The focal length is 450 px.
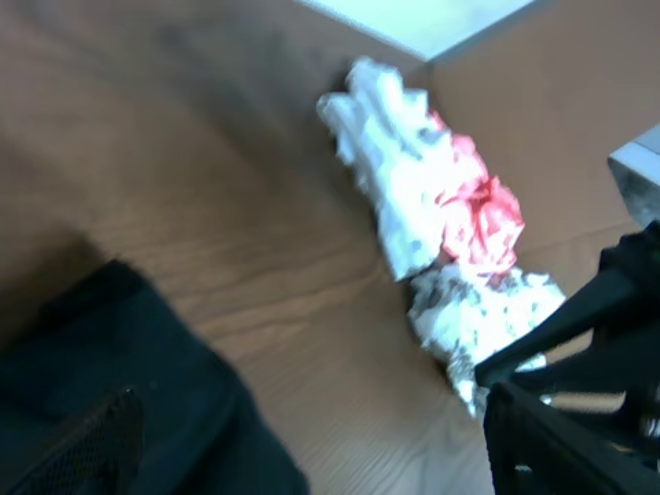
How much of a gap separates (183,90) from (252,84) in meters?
0.090

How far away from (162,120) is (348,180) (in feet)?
0.783

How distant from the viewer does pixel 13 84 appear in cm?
22.8

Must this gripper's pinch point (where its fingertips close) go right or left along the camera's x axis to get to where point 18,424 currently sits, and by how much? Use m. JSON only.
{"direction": "left", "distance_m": 0.107}

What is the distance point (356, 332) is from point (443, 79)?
2.243 ft

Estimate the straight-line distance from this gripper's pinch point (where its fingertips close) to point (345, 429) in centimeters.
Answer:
30.1

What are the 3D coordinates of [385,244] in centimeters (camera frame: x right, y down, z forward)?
(6.3, -0.4, 51.8)

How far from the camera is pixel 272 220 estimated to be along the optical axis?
0.374m

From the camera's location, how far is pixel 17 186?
21.6 cm

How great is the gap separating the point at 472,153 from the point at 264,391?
57.0cm

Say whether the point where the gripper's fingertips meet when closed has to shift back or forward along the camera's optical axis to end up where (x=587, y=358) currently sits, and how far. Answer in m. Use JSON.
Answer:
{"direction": "forward", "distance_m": 0.088}

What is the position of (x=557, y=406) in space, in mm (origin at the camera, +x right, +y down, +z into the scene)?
(102, 72, 206)

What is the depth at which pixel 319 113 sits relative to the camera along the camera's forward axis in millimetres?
492

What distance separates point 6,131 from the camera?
0.218 m

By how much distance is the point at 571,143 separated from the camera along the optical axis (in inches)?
33.28

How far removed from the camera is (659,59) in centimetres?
77.0

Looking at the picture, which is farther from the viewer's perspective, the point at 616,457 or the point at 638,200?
the point at 638,200

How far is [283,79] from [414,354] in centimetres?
33.0

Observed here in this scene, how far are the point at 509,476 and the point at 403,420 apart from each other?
386 mm

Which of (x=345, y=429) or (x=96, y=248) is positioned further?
(x=345, y=429)

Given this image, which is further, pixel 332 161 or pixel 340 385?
pixel 332 161

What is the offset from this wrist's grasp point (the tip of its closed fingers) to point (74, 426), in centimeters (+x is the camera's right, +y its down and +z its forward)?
(-3.6, -0.4, -2.5)

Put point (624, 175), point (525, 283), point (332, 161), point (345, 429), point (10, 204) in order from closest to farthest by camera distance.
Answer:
point (624, 175) < point (10, 204) < point (345, 429) < point (332, 161) < point (525, 283)

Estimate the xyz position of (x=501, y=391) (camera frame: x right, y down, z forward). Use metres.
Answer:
(0.035, 0.030, 0.094)

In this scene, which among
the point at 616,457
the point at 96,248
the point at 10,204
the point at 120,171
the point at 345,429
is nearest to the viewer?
the point at 616,457

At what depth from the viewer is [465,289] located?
0.549 meters

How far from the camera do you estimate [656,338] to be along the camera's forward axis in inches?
6.88
